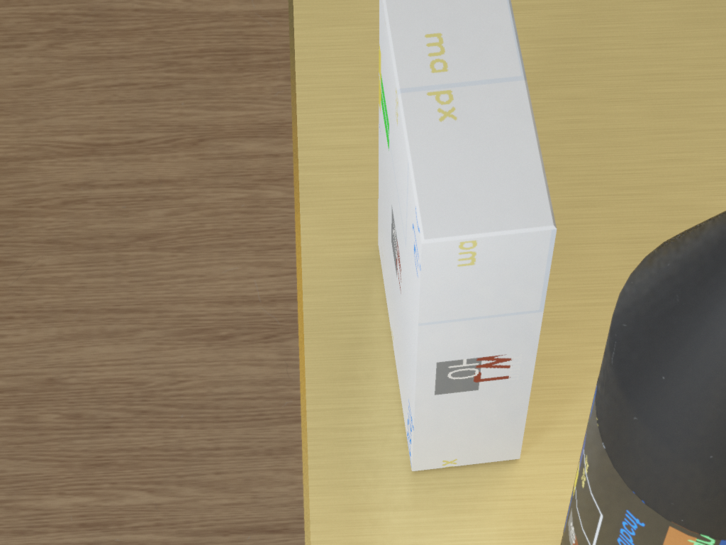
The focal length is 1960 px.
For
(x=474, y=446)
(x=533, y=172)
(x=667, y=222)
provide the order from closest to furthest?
(x=533, y=172), (x=474, y=446), (x=667, y=222)

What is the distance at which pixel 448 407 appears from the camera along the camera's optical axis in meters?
0.64

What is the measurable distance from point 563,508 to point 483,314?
4.62 inches

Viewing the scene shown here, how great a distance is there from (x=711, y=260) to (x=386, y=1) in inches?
6.52

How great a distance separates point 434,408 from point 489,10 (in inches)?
5.29

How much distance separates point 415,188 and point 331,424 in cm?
16.0

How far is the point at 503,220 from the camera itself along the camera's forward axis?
54.3cm

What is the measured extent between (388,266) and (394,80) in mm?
121

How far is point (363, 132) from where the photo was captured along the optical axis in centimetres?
74.6

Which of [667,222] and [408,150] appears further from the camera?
[667,222]

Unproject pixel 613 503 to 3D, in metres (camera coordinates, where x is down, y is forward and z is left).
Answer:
(0.062, 0.529, -0.068)

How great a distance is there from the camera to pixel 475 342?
1.956ft

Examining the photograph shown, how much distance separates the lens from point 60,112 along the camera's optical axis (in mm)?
1758

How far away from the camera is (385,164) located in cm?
64.2

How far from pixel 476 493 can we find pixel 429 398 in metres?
0.06

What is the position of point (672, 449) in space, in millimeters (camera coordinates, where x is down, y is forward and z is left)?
(43, 477, -75)

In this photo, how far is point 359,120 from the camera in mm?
748

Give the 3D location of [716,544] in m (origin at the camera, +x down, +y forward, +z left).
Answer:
(0.071, 0.508, -0.092)

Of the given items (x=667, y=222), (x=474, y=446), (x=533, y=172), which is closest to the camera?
(x=533, y=172)

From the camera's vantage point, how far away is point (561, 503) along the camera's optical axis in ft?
2.20

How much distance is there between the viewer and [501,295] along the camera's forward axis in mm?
572

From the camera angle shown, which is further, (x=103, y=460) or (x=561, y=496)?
(x=103, y=460)
